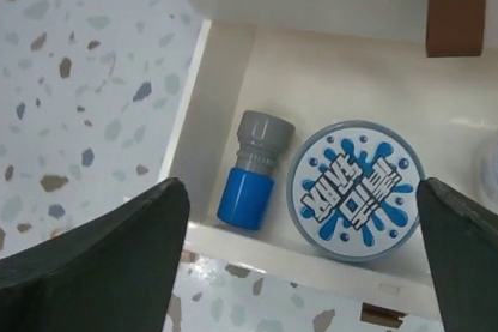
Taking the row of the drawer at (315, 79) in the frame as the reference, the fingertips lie below it.
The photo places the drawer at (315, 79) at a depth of 0.301m.
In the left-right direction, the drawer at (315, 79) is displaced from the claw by 0.008m right.
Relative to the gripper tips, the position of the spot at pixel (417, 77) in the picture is higher.
